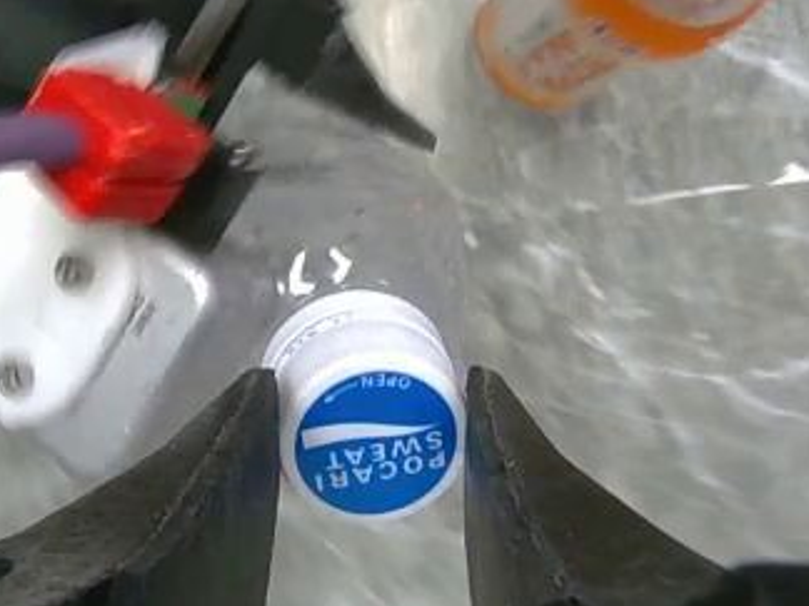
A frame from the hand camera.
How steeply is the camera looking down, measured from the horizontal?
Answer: 82 deg
